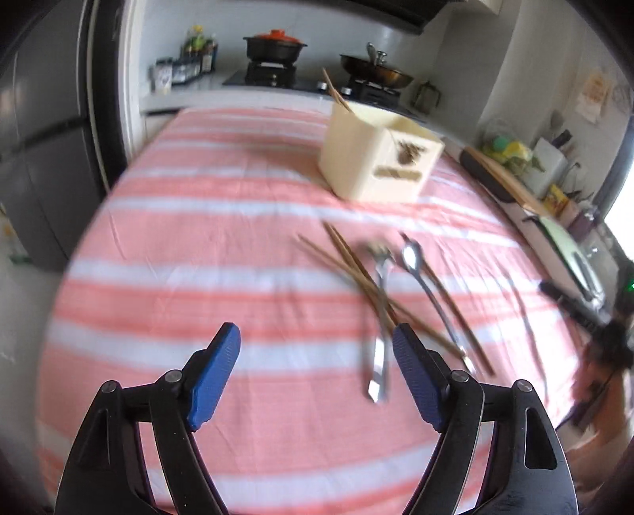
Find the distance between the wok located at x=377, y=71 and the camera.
677 mm
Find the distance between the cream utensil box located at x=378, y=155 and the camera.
295 mm
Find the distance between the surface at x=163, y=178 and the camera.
301 mm
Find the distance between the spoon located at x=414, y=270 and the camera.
286 mm
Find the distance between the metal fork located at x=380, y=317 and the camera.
236 mm
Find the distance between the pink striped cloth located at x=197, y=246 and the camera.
241 mm
